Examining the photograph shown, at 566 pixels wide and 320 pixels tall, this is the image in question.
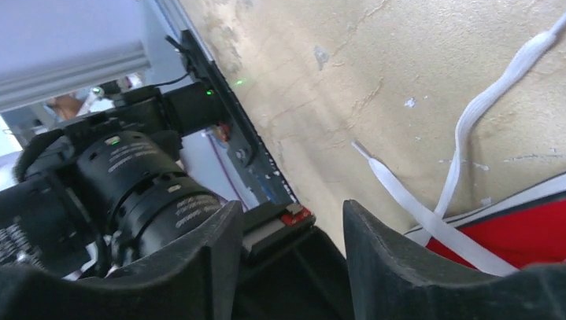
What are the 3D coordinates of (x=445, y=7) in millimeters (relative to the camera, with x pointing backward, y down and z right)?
(-161, -73, 78)

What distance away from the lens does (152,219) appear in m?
0.177

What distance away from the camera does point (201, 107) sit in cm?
44.5

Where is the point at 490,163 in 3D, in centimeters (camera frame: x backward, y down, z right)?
(-17.4, 0.2, 10.9)

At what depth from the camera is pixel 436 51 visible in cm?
17.5

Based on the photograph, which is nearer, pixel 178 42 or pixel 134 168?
pixel 134 168

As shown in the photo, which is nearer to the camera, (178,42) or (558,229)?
(558,229)

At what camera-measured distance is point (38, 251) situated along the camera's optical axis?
168mm

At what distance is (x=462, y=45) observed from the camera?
16.2 centimetres

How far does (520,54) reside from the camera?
0.464 feet

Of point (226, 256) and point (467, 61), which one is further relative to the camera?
point (467, 61)

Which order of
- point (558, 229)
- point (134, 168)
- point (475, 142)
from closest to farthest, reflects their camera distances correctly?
point (558, 229)
point (475, 142)
point (134, 168)

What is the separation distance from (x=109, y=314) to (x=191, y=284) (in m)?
0.026

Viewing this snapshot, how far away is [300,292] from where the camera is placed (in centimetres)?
16.2

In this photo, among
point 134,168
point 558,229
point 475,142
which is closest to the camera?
point 558,229

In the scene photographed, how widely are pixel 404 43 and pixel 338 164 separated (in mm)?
132

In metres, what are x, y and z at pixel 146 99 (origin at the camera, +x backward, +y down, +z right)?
(-0.406, -0.070, -0.160)

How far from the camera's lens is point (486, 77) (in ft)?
0.518

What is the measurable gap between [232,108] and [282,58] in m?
0.156

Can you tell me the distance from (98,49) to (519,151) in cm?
75.0

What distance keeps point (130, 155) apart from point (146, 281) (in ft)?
0.525

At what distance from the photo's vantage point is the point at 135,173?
0.636 feet

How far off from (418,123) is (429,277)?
157 mm
